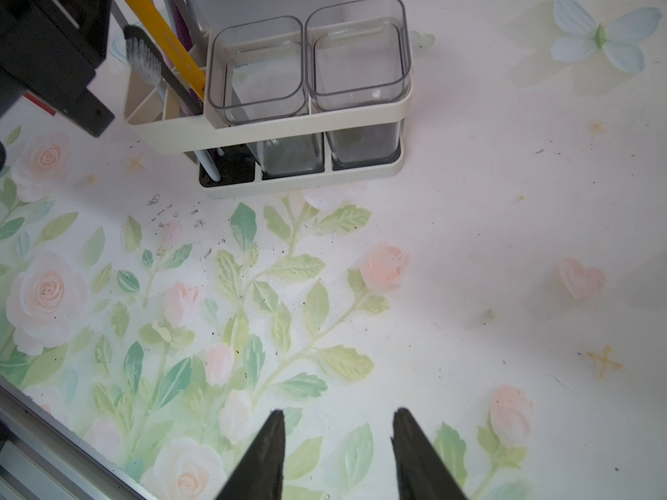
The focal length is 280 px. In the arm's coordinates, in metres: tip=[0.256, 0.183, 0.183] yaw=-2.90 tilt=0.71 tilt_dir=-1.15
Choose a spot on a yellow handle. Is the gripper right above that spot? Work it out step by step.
Yellow handle: at (166, 47)
Spot straight below the gripper: (369, 364)
Offset right in the picture ≈ -0.129 m
Offset up in the picture ≈ 0.207 m
Picture right, in the arm's axes = (cos(yaw), sin(yaw)) = (cos(-2.90), sin(-2.90)) = (-0.971, -0.239)
Picture up, in the arm's axes = (-sin(yaw), cos(yaw)) = (0.239, -0.971)
Move = offset right × picture right + offset up × picture up = -0.129 × (-0.971, -0.239) + 0.207 × (0.239, -0.971) = (0.175, -0.170) m
Target = tip + move = (0.256, 0.183) + (0.175, -0.170) = (0.431, 0.013) m
Distance to move = √(0.175² + (-0.170)²) = 0.244 m
Lined up (within 0.02 m)? 0.244 ≥ 0.02, so no
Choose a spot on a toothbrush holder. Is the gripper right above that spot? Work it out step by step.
Toothbrush holder: at (305, 126)
Spot straight below the gripper: (369, 364)
Offset right in the picture ≈ -0.042 m
Offset up in the picture ≈ 0.176 m
Picture right, in the arm's axes = (cos(yaw), sin(yaw)) = (cos(-2.90), sin(-2.90)) = (-0.971, -0.239)
Picture up, in the arm's axes = (-sin(yaw), cos(yaw)) = (0.239, -0.971)
Move = offset right × picture right + offset up × picture up = -0.042 × (-0.971, -0.239) + 0.176 × (0.239, -0.971) = (0.083, -0.161) m
Target = tip + move = (0.256, 0.183) + (0.083, -0.161) = (0.339, 0.022) m
Distance to move = √(0.083² + (-0.161)²) = 0.181 m
Lined up (within 0.02 m)? 0.181 ≥ 0.02, so no
